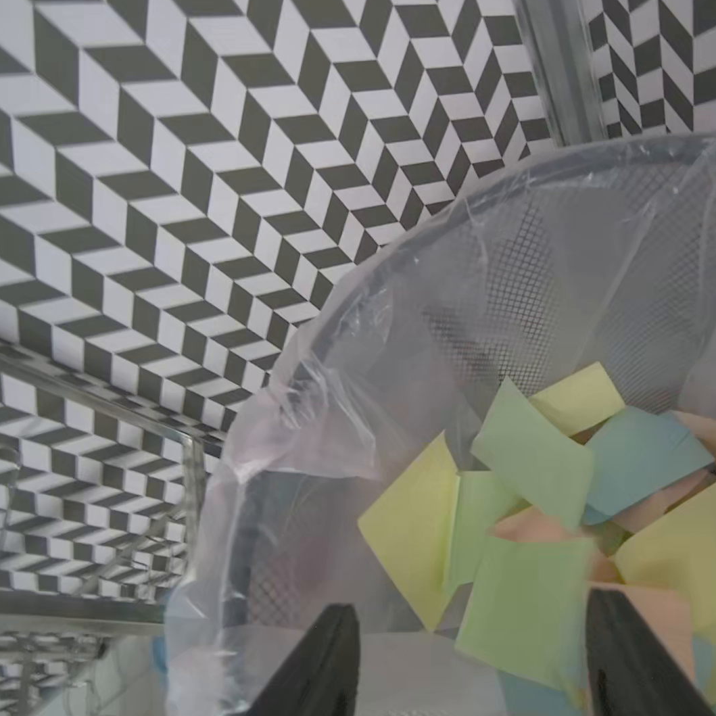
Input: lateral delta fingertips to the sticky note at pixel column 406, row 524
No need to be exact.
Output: left by 9mm
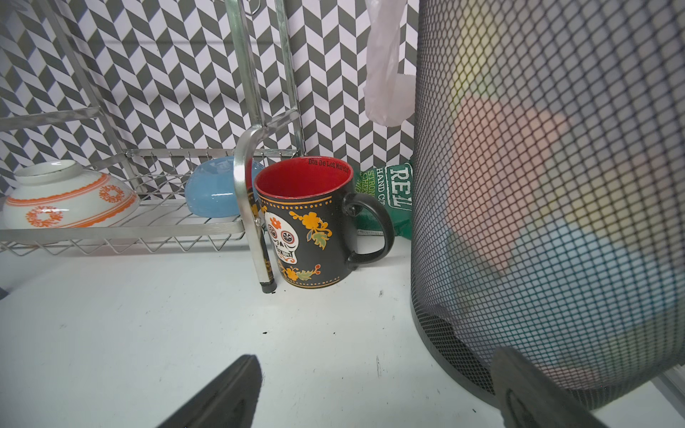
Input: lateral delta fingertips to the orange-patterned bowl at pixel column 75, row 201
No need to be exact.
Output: left by 282mm
